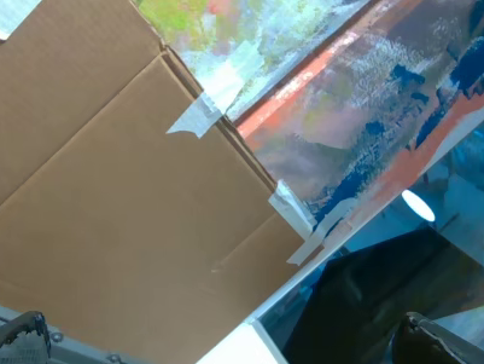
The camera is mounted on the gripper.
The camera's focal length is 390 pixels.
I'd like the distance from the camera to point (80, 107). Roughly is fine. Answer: Its depth is about 44 centimeters.
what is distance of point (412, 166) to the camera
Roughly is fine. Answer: Close to 88 centimeters.
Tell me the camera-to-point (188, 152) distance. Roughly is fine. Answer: Depth: 56 centimeters.
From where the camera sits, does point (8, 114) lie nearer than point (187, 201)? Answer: Yes
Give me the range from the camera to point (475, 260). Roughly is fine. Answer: About 82 centimeters from the camera.
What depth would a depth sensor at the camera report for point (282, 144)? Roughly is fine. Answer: I'd say 65 centimeters.
